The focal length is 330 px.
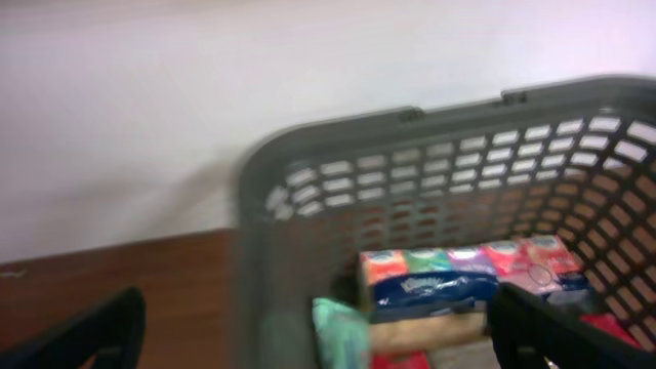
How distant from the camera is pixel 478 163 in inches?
13.89

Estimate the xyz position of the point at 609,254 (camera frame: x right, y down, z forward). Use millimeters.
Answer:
(335, 83, 393)

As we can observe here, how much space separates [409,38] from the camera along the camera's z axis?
0.383m

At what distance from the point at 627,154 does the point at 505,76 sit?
0.163m

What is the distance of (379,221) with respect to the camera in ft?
1.297

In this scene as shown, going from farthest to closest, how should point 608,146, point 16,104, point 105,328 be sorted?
1. point 16,104
2. point 608,146
3. point 105,328

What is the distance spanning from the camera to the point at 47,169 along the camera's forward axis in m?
0.454

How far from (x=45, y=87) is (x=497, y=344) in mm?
497

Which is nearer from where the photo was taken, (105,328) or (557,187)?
(105,328)

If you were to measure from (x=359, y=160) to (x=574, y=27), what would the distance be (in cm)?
32.2

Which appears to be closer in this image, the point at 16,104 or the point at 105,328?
the point at 105,328

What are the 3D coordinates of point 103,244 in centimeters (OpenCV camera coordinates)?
(-39.6, 10.4, 57.8)

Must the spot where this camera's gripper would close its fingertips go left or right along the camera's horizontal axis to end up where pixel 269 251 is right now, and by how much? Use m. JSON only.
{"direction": "left", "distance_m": 0.043}

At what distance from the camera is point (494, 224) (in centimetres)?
44.1

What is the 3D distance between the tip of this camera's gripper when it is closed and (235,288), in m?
0.125

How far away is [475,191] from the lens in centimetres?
38.6

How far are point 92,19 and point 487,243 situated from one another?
52.1 centimetres

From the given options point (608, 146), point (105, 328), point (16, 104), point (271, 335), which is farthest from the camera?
point (16, 104)

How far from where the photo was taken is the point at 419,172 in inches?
13.78

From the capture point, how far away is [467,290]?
39.1 centimetres

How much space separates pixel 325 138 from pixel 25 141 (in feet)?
1.326

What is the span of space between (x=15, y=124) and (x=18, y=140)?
2.6cm

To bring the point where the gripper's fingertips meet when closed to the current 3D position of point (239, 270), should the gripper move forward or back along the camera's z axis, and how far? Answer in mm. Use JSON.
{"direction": "forward", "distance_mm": 115}

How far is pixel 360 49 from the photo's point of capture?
0.386 meters

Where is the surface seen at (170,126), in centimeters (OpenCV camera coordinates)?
(-20.7, -7.7, 43.5)

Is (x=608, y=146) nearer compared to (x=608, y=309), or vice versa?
(x=608, y=146)

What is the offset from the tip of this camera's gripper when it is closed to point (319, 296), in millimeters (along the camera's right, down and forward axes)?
(-12, 114, 345)
